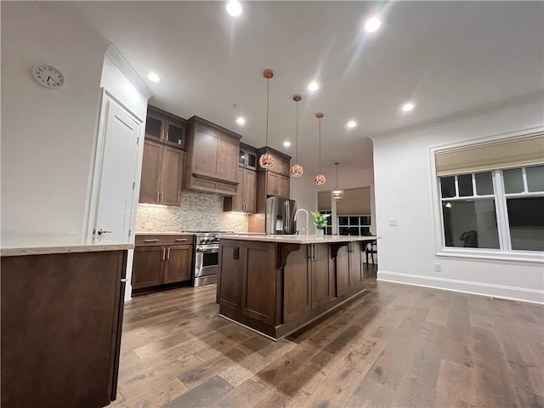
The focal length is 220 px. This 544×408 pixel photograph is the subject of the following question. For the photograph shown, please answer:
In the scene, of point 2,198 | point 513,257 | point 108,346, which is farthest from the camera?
point 513,257

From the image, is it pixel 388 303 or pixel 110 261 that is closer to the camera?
pixel 110 261

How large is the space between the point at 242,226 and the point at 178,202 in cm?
206

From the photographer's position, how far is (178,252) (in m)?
3.68

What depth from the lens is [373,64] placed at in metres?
2.68

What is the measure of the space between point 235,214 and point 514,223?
5.12 metres

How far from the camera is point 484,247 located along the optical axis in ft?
12.0

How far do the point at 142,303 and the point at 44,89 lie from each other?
8.27 ft

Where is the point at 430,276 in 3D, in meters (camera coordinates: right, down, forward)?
(2.81, 1.29, 3.93)

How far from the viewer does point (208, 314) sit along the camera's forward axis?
2.56m

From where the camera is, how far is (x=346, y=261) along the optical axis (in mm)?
3188

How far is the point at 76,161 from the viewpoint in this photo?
2170 mm

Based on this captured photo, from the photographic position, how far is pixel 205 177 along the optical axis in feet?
14.1

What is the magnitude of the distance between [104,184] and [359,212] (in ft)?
22.4

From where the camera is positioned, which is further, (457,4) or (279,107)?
(279,107)

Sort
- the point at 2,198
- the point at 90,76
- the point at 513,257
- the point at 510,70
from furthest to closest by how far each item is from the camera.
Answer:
1. the point at 513,257
2. the point at 510,70
3. the point at 90,76
4. the point at 2,198

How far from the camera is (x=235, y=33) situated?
2.30 meters

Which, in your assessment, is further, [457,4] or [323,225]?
[323,225]

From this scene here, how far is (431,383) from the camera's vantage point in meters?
1.45

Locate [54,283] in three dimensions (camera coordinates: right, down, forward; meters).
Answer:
(-1.01, 0.37, 1.04)

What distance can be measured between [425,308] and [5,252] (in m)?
3.79

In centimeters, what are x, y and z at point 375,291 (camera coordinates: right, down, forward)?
(172, 145, 370)

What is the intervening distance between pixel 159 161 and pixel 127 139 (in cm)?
87
